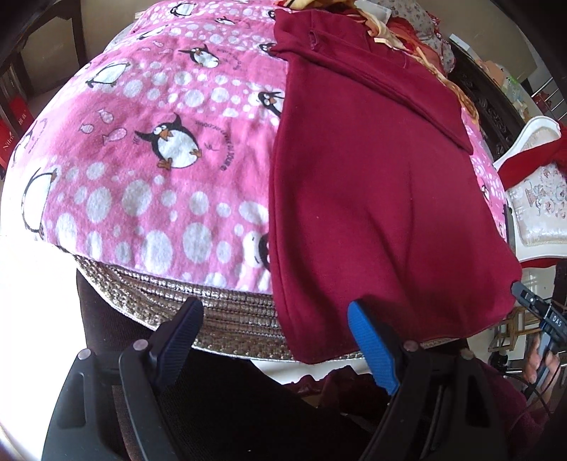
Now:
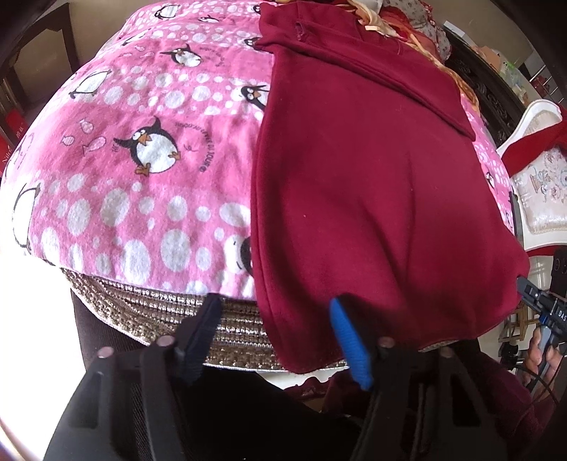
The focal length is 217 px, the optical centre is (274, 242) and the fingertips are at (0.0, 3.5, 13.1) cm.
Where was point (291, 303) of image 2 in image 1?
[304, 297]
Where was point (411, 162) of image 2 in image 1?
[412, 172]
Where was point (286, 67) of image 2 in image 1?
[300, 76]
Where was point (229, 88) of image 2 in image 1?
[246, 92]
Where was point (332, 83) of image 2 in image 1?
[342, 93]
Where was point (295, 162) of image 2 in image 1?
[308, 168]
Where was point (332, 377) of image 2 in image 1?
[329, 375]
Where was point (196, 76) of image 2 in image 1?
[215, 77]
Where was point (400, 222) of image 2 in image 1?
[401, 227]
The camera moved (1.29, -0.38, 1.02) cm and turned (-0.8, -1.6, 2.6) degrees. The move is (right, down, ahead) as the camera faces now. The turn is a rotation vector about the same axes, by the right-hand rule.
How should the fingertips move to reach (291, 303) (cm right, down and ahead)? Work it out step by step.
In image 1: (304, 297)
Lens distortion: small
Without the rotation = (304, 297) rotated by (0.8, 1.6, -2.6) degrees = (312, 292)
Disparity in x = 312 - 291 = 21 px
Pixels from centre = 312 - 274 = 38 px
Depth = (focal length * move right - pixels from centre * move ahead) / disparity = (217 * 1.29 - 38 * 1.02) / 21 = (279.93 - 38.76) / 21 = 241.17 / 21 = 11.5 cm
Right of the camera = (x - centre x) * depth / focal length = (291 - 274) * 11.5 / 217 = 0.9 cm
Down from the camera = (y - centre y) * depth / focal length = (303 - 242) * 11.5 / 217 = 3.2 cm
From the fingertips = (right, down, depth) - fingertips = (0.9, 3.2, 11.5) - (0.0, 3.5, 13.1) = (0.9, -0.3, -1.6) cm
If I closed now, would that point be between the fingertips? yes
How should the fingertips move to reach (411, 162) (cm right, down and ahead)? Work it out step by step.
In image 1: (412, 172)
Lens distortion: too large to triangulate
Depth by eye ≈ 17.1 cm
Right of the camera ≈ 13.5 cm
Down from the camera ≈ -7.8 cm
From the fingertips = (right, down, depth) - fingertips = (13.5, -7.8, 17.1) - (0.0, 3.5, 13.1) = (13.5, -11.3, 4.0) cm
If I closed now, would that point be between the fingertips? no
